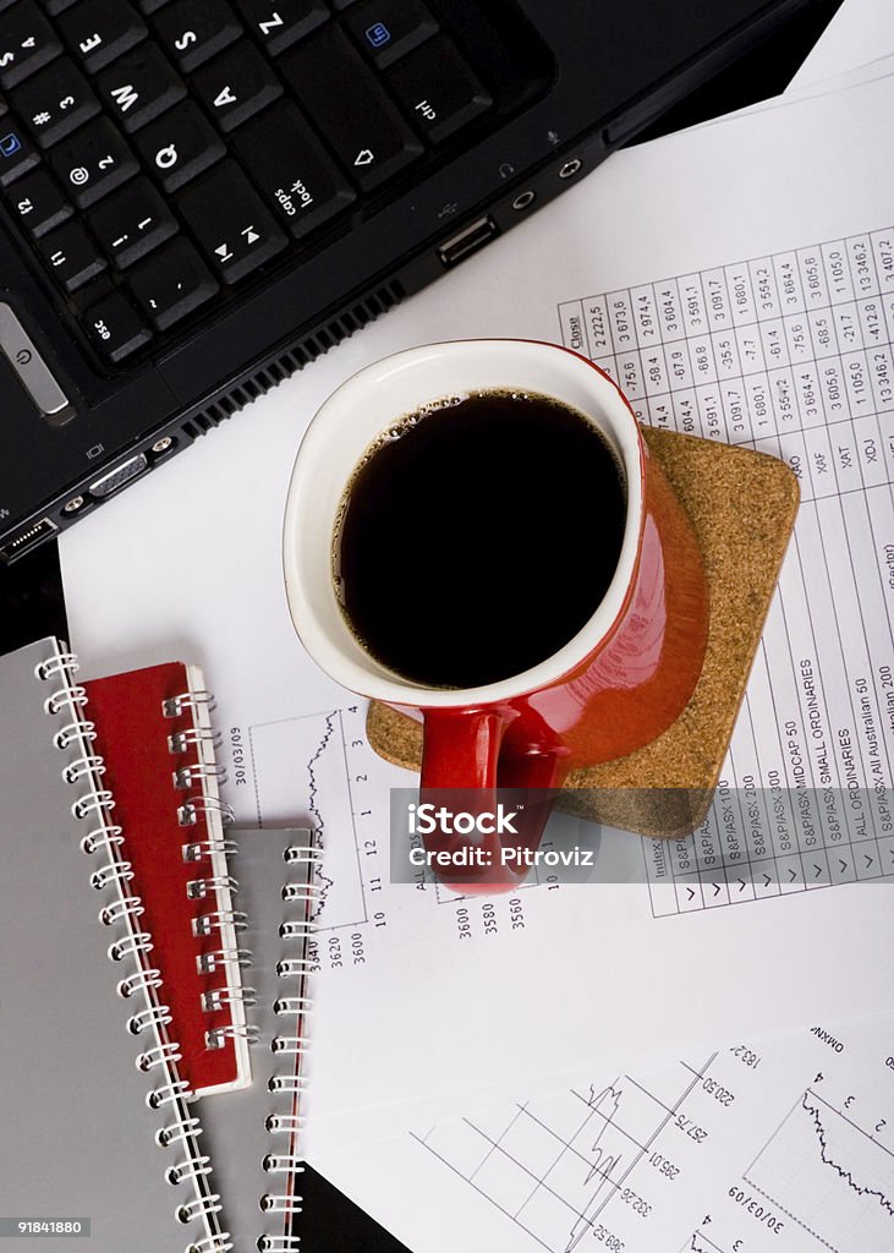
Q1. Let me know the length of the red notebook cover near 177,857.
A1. ~11.5 centimetres

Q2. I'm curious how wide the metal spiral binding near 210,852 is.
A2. ~1.3 centimetres

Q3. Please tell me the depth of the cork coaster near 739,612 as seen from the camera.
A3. ~47.1 centimetres

